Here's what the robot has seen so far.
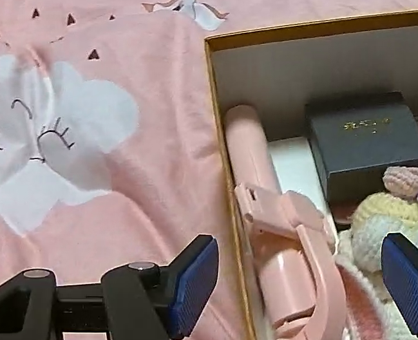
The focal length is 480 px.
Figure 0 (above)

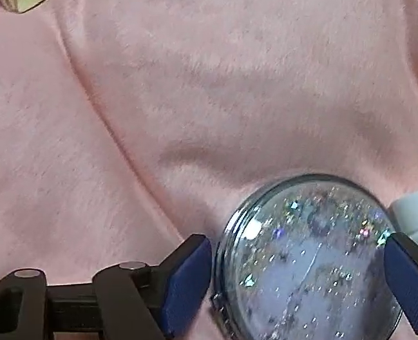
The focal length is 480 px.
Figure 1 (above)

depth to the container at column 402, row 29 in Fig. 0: 29.7 centimeters
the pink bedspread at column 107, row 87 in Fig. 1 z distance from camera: 16.6 centimeters
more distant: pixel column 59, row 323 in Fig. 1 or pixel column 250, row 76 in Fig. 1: pixel column 250, row 76 in Fig. 1
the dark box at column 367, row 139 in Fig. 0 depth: 30.6 centimeters
